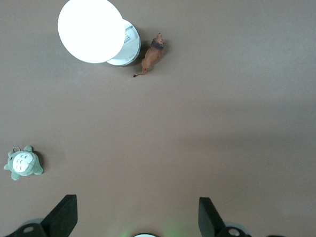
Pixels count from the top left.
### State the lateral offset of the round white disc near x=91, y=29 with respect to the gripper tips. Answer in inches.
For the round white disc near x=91, y=29: 3.8 in left.

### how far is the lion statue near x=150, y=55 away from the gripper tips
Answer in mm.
Distance is 443 mm.

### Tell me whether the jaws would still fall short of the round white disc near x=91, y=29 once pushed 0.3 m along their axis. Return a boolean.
False

